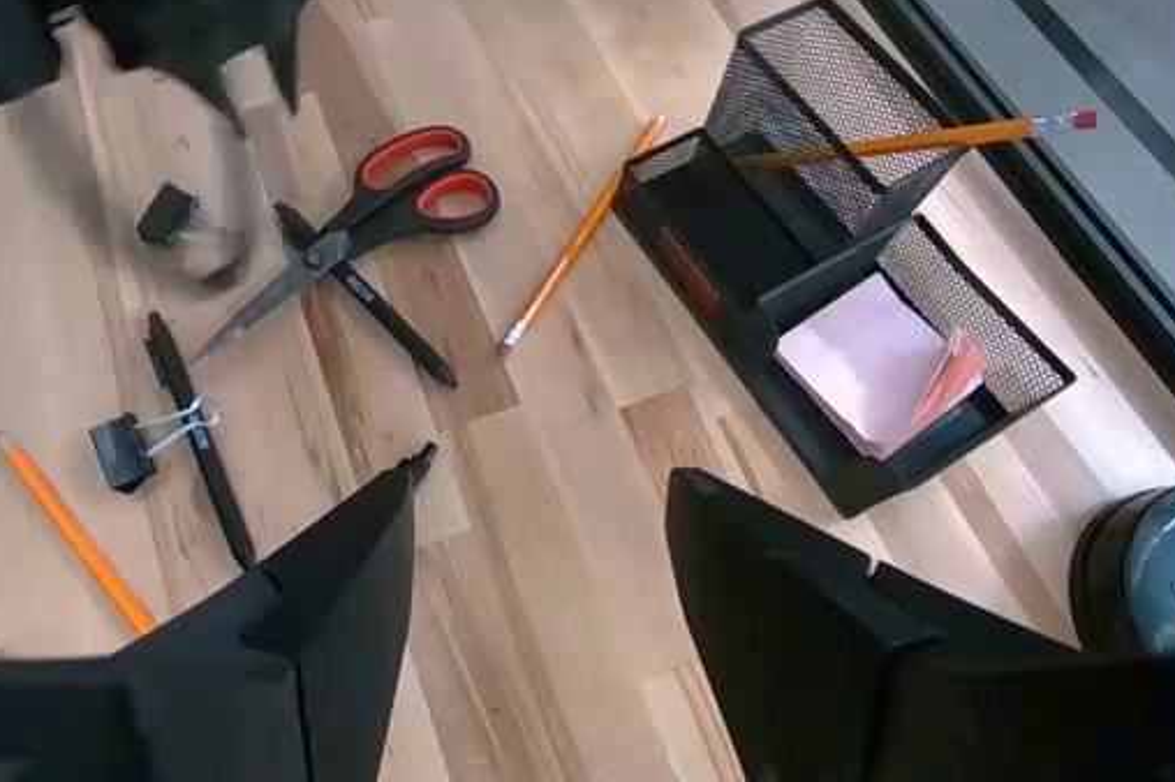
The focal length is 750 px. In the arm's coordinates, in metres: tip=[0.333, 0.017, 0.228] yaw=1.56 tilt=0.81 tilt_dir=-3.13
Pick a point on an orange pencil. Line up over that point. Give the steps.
Orange pencil: pixel (17, 456)
Going straight down, the gripper lands at: (521, 650)
Offset right in the picture ≈ -0.232 m
Offset up in the picture ≈ 0.081 m
Picture right, in the arm's axes = (cos(yaw), sin(yaw)) = (cos(1.56), sin(1.56)) = (0.011, 1.000)
Picture up, in the arm's axes = (-sin(yaw), cos(yaw)) = (-1.000, 0.011)
Move = offset right × picture right + offset up × picture up = -0.232 × (0.011, 1.000) + 0.081 × (-1.000, 0.011) = (-0.084, -0.231) m
Target = tip + move = (0.333, 0.017) + (-0.084, -0.231) = (0.249, -0.214) m
Distance to move = √((-0.084)² + (-0.231)²) = 0.246 m
Already lined up (within 0.02 m)? 0.246 ≥ 0.02, so no
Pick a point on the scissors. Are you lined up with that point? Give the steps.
Scissors: pixel (387, 214)
Going straight down, the gripper lands at: (521, 650)
Offset right in the picture ≈ -0.066 m
Offset up in the picture ≈ 0.215 m
Picture right, in the arm's axes = (cos(yaw), sin(yaw)) = (cos(1.56), sin(1.56)) = (0.011, 1.000)
Picture up, in the arm's axes = (-sin(yaw), cos(yaw)) = (-1.000, 0.011)
Move = offset right × picture right + offset up × picture up = -0.066 × (0.011, 1.000) + 0.215 × (-1.000, 0.011) = (-0.216, -0.064) m
Target = tip + move = (0.333, 0.017) + (-0.216, -0.064) = (0.117, -0.047) m
Distance to move = √((-0.216)² + (-0.064)²) = 0.225 m
Lined up (within 0.02 m)? 0.225 ≥ 0.02, so no
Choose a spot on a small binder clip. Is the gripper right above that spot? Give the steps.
Small binder clip: pixel (126, 454)
Going straight down, the gripper lands at: (521, 650)
Offset right in the picture ≈ -0.178 m
Offset up in the picture ≈ 0.080 m
Picture right, in the arm's axes = (cos(yaw), sin(yaw)) = (cos(1.56), sin(1.56)) = (0.011, 1.000)
Picture up, in the arm's axes = (-sin(yaw), cos(yaw)) = (-1.000, 0.011)
Move = offset right × picture right + offset up × picture up = -0.178 × (0.011, 1.000) + 0.080 × (-1.000, 0.011) = (-0.082, -0.177) m
Target = tip + move = (0.333, 0.017) + (-0.082, -0.177) = (0.251, -0.160) m
Distance to move = √((-0.082)² + (-0.177)²) = 0.195 m
Lined up (within 0.02 m)? 0.195 ≥ 0.02, so no
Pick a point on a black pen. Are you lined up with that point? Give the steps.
Black pen: pixel (299, 234)
Going straight down, the gripper lands at: (521, 650)
Offset right in the picture ≈ -0.113 m
Offset up in the picture ≈ 0.205 m
Picture right, in the arm's axes = (cos(yaw), sin(yaw)) = (cos(1.56), sin(1.56)) = (0.011, 1.000)
Picture up, in the arm's axes = (-sin(yaw), cos(yaw)) = (-1.000, 0.011)
Move = offset right × picture right + offset up × picture up = -0.113 × (0.011, 1.000) + 0.205 × (-1.000, 0.011) = (-0.206, -0.111) m
Target = tip + move = (0.333, 0.017) + (-0.206, -0.111) = (0.127, -0.094) m
Distance to move = √((-0.206)² + (-0.111)²) = 0.234 m
Lined up (within 0.02 m)? 0.234 ≥ 0.02, so no
